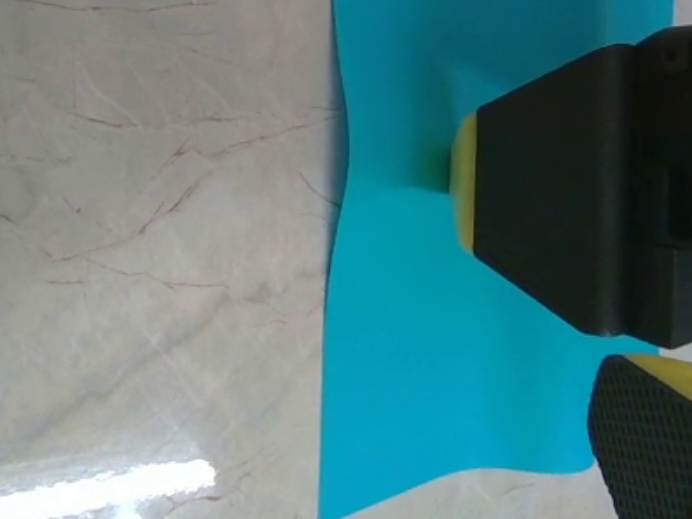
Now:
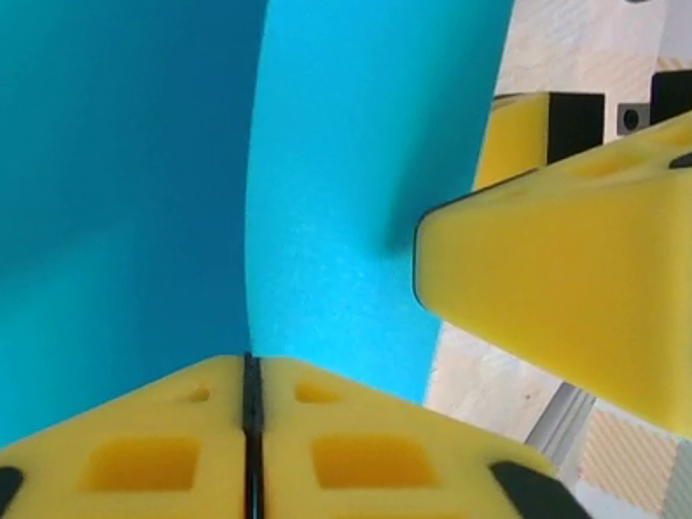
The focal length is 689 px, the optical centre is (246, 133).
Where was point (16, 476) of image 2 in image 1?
on the gripper
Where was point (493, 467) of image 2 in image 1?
on the gripper
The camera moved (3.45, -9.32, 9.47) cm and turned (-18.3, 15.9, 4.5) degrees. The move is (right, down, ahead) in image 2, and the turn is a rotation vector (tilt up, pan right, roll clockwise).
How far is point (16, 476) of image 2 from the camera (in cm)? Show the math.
In image 1: it moves with the camera, so can't triangulate
Depth ≈ 6.2 cm
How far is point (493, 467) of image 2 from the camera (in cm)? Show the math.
In image 1: it moves with the camera, so can't triangulate
Depth ≈ 6.2 cm
